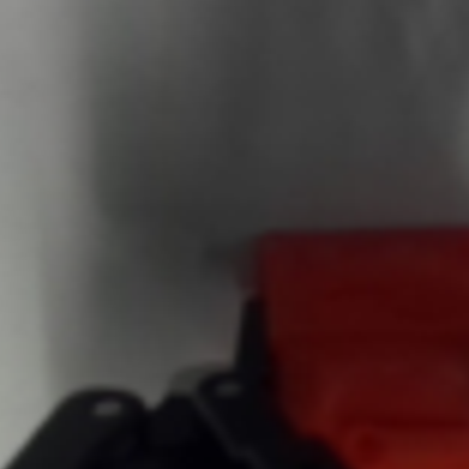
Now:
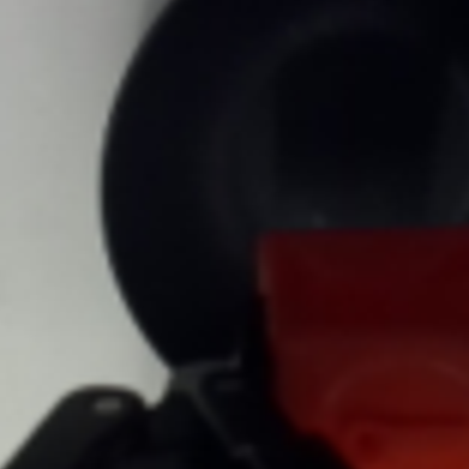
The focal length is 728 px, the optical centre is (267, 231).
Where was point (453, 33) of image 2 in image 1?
out of view
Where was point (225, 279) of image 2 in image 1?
out of view
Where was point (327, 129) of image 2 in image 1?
out of view
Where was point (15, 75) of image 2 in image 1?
out of view
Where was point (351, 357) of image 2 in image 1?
moved
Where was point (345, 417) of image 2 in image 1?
moved
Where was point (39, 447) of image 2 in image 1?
on the gripper
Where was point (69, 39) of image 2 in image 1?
out of view
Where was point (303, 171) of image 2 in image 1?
out of view
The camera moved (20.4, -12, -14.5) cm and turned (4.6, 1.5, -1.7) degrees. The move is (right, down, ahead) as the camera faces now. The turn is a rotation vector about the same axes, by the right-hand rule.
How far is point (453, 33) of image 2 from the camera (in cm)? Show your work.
Same point in image 1: out of view, so can't triangulate
Depth by eye ≈ 26.0 cm
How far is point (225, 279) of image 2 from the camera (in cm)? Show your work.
Same point in image 1: out of view, so can't triangulate
Depth by eye ≈ 26.9 cm
